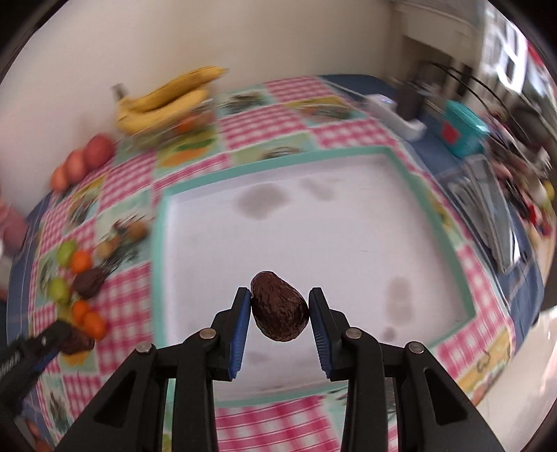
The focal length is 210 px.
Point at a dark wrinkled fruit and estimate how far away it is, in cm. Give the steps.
Position in the image: (281, 313)
Edge pixels: (251, 289), (303, 329)
Size in pixels = sqrt((303 - 251)^2 + (329 - 289)^2) = 66 px
Physical size ≈ 3.6 cm
Depth = focal length * physical size / size in pixels = 210 * 3.6 / 66 = 11.5 cm
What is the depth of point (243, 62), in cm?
34.6
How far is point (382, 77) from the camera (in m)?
0.440
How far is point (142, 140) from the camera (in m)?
0.283
